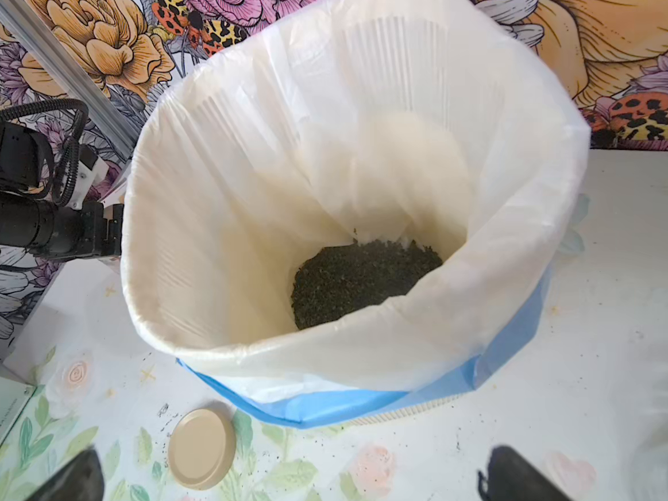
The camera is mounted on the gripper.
Which way should the camera pan to bring the lid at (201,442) to the centre of the view, right or left? left
If the gripper shifted slightly left, as seen from its camera, would its distance to the lid become smaller or larger? smaller
